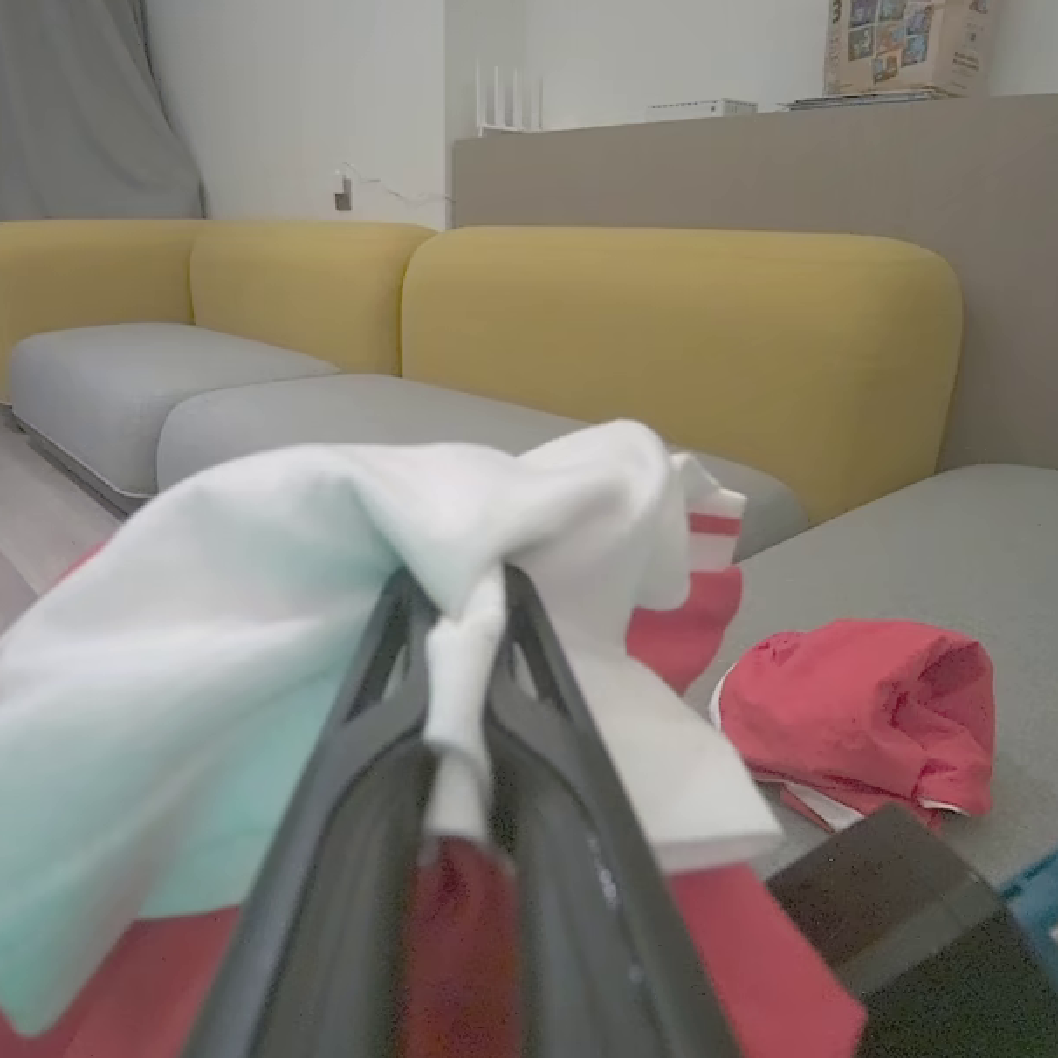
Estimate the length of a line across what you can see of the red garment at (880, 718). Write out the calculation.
True size ~ 16.0 cm
Endpoints: (719, 704), (993, 728)
Size in the image = sqrt((993 - 719)**2 + (728 - 704)**2) = 275 px
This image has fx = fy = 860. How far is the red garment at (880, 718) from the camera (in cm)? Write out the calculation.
Depth = focal length * true size / size in the image = 860 * 16.0 / 275 = 50.0 cm
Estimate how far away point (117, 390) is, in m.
1.86
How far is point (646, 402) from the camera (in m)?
1.47
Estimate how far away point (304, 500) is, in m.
0.11
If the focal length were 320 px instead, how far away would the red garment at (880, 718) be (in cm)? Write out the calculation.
Depth = focal length * true size / size in the image = 320 * 16.0 / 275 = 18.6 cm
